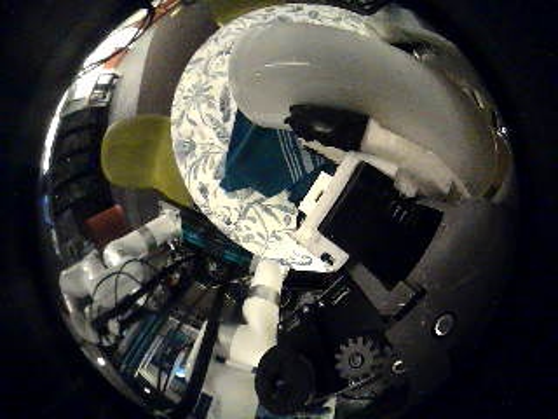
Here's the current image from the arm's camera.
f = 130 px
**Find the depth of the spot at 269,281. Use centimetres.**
The spot at 269,281 sits about 36.5 centimetres away.

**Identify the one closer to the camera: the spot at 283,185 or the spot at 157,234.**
the spot at 283,185

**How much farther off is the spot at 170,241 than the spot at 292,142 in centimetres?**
by 27.2 centimetres

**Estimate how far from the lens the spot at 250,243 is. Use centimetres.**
37.5 centimetres, roughly.

